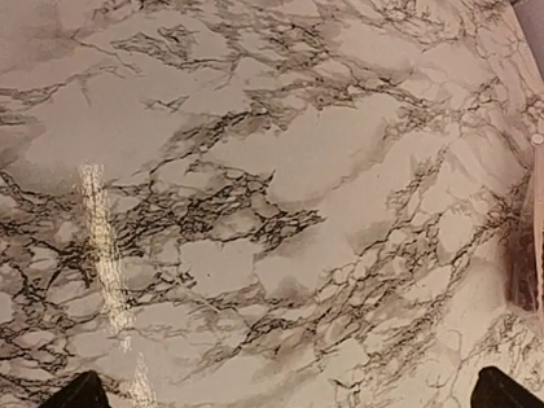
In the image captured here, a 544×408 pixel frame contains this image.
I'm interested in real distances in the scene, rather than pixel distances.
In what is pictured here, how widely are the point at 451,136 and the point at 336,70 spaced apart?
167 millimetres

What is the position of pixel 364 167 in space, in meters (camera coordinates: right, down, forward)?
(0.085, -0.033, 0.394)

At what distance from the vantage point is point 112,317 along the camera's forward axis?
0.266 meters

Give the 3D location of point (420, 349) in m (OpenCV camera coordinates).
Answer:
(0.137, 0.137, 0.379)

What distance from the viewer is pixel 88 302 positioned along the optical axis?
0.262 metres

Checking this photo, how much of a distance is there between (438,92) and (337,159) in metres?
0.191

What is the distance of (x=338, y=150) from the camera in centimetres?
38.4

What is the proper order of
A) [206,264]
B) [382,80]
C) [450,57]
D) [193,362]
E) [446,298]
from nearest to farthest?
[193,362] < [206,264] < [446,298] < [382,80] < [450,57]

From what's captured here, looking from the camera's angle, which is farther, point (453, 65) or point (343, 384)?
point (453, 65)

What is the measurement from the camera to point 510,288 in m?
0.466

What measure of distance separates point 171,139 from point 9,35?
0.490 ft

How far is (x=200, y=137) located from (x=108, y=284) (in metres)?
0.128

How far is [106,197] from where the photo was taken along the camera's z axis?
282mm

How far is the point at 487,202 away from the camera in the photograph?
1.564 ft

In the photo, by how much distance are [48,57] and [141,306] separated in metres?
0.190

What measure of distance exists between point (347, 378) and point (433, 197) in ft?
0.674

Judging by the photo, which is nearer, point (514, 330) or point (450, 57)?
point (514, 330)

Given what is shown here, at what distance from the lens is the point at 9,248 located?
244 millimetres

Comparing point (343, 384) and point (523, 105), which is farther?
point (523, 105)

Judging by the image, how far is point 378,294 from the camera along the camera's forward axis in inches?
14.57

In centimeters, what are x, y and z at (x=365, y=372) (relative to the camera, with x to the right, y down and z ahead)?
(7.8, 14.3, 34.6)

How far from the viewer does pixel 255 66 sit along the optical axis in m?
0.362

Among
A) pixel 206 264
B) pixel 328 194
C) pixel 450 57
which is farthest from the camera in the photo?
pixel 450 57
